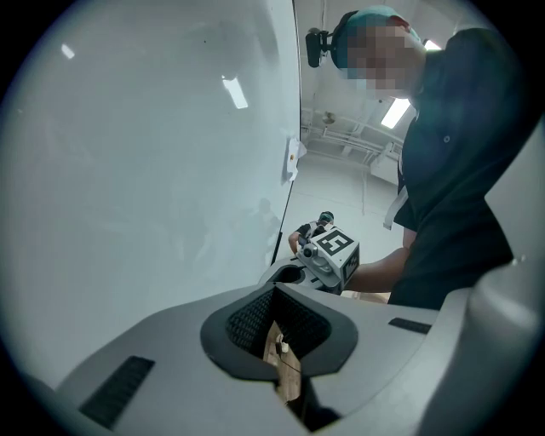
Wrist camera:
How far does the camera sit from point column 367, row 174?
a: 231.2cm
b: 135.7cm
a

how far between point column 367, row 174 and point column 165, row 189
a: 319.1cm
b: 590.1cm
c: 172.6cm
a

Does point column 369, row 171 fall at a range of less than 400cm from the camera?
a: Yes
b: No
a

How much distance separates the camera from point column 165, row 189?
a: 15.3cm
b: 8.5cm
b

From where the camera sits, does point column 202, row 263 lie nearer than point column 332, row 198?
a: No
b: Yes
b

